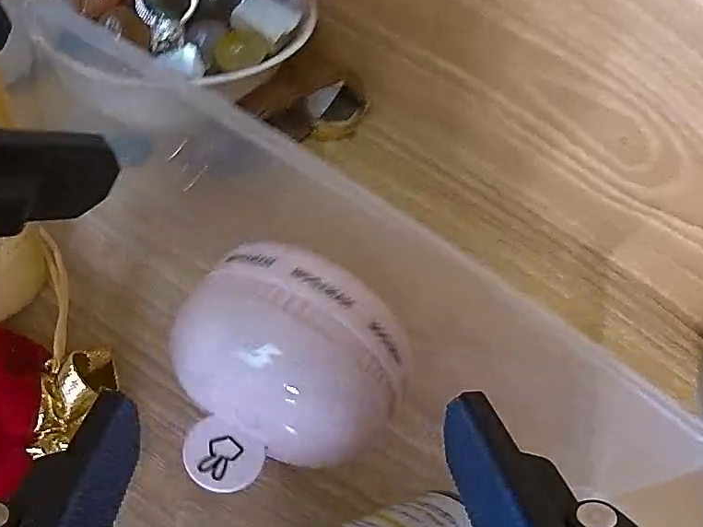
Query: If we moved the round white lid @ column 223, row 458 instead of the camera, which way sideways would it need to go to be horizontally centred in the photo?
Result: right
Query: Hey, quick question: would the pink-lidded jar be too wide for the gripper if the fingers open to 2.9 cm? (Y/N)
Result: Y
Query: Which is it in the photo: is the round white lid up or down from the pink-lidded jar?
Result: down
